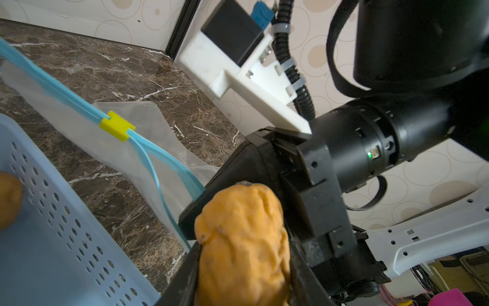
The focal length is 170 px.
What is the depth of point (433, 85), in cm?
8.9
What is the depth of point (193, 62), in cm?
9.7
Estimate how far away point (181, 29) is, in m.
0.620
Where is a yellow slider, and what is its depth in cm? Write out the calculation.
Location: (117, 125)
Edges: (111, 134), (122, 118)
Span in the image = √((122 − 111)² + (134 − 118)²) = 19 px
Physical span ≈ 1.1 cm
Distance from the camera = focal length × physical span ÷ span in the image = 170 × 1.1 ÷ 19 = 9.8 cm
